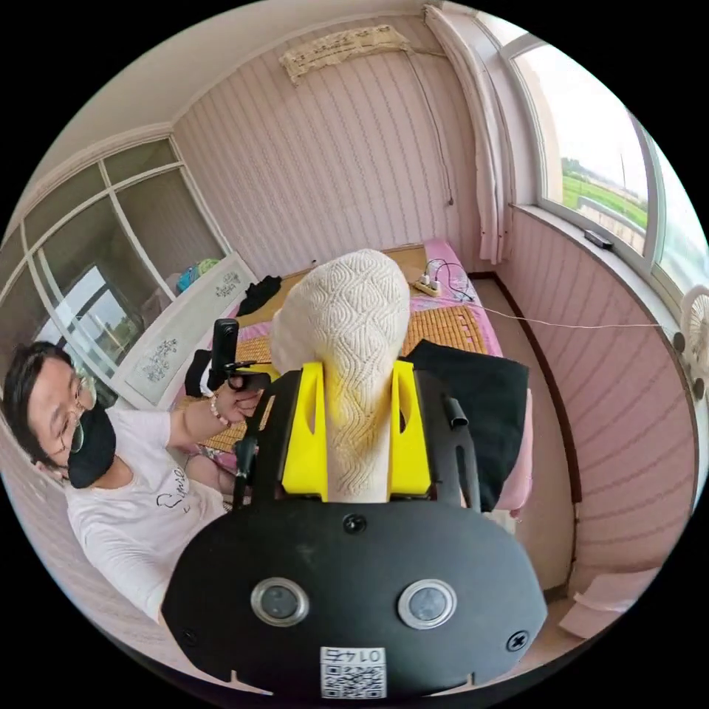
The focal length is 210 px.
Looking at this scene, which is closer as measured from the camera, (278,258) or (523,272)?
(523,272)

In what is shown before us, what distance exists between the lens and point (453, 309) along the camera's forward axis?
3.435 ft

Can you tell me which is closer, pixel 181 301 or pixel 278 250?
pixel 181 301

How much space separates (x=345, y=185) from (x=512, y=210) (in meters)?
1.418

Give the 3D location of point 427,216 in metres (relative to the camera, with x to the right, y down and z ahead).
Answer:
(0.662, -1.331, 1.576)

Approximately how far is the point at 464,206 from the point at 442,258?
657 mm

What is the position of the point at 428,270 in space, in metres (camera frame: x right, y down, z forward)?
(0.523, -0.647, 1.345)

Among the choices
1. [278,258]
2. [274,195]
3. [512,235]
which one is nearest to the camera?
[512,235]

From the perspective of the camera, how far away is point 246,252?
2114 mm

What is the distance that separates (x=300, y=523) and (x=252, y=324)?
6.196 feet

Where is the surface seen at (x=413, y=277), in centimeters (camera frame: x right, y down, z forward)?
(41.1, -59.8, 137.3)

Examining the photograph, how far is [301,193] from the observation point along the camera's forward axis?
1.564m

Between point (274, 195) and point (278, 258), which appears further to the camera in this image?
point (278, 258)

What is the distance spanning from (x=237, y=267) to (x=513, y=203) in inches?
109.33

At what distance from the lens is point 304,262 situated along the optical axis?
7.041 feet

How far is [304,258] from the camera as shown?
210.0 centimetres

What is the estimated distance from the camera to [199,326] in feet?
5.461

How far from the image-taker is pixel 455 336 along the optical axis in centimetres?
92.7

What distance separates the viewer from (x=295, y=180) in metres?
1.456

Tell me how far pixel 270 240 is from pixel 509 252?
2.365m

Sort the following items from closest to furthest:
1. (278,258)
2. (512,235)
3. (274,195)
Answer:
(512,235)
(274,195)
(278,258)

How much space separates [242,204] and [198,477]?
244.3cm

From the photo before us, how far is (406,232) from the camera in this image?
5.696ft
